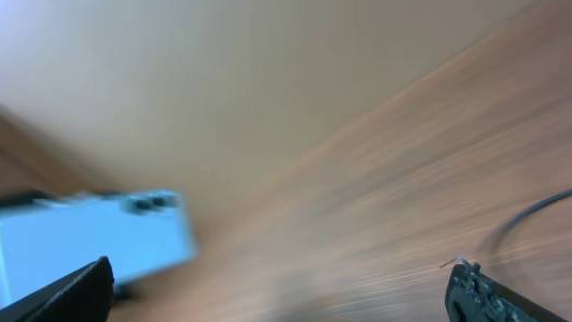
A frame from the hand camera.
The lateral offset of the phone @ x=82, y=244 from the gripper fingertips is 0.151 m to the left.
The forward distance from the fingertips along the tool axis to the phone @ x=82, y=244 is 0.136 m.
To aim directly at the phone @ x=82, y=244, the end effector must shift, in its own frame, down.
